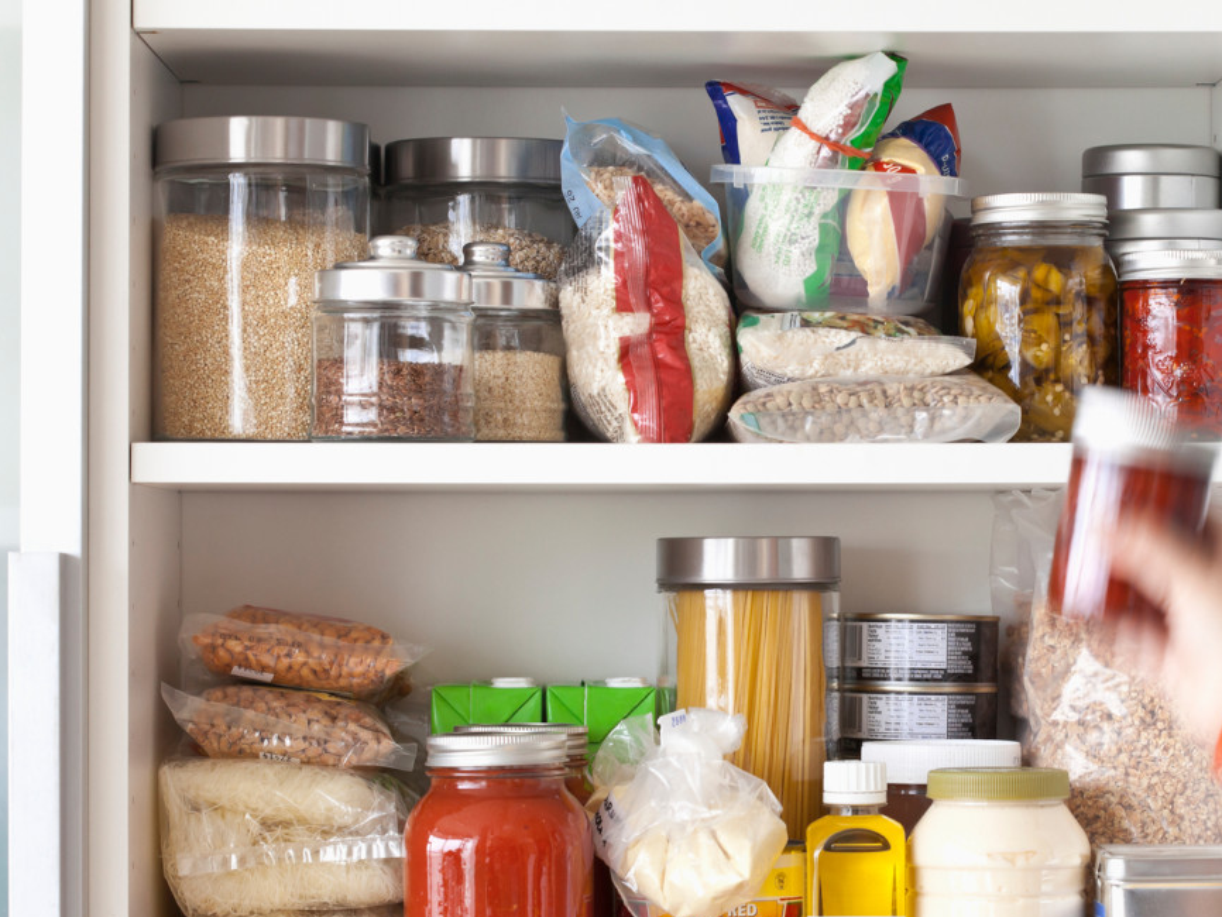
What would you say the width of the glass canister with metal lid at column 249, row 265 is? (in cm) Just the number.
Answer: 10.5
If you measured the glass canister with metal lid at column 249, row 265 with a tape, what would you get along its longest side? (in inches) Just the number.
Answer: 6.5
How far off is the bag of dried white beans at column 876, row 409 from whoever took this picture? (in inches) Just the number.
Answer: 42.5
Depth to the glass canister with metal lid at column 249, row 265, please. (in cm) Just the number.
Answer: 107.7
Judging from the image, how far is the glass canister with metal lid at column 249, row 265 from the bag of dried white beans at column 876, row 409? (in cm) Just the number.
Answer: 32.6
